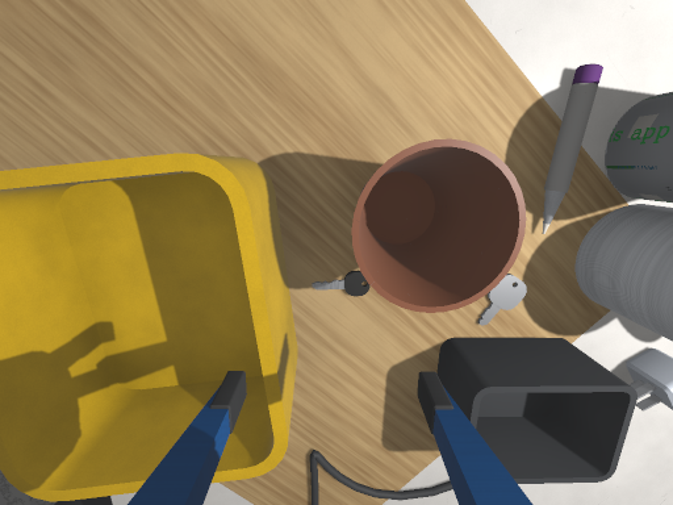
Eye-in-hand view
[request] The spot at 542,375 — depth? (Unit: centimeters) Roughly is fine. Tell me briefly.
[reply] Depth: 21 cm.
[request] Can you tell how far the charger @ 652,378 is from the camera? (Unit: centimeters) Roughly is fine. Tell me briefly.
[reply] Approximately 24 cm.
[request] Along the viewing direction, how far away is the marker @ 571,137? (Unit: centimeters) Roughly is fine. Tell me briefly.
[reply] Maybe 21 cm.
